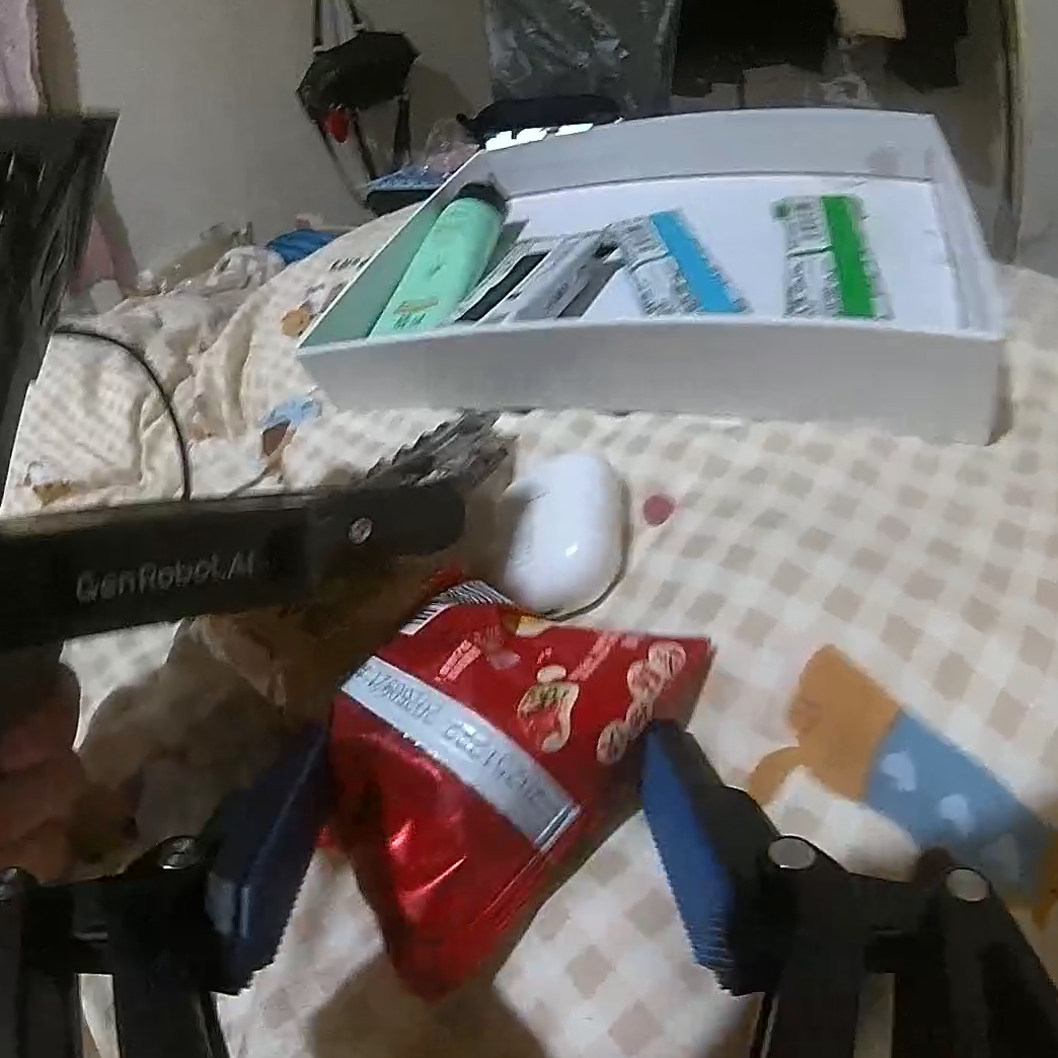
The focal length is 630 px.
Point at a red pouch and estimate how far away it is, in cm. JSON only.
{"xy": [477, 742], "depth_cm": 9.6}
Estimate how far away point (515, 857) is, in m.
0.093
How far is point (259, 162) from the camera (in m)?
1.270
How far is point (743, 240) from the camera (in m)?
0.226
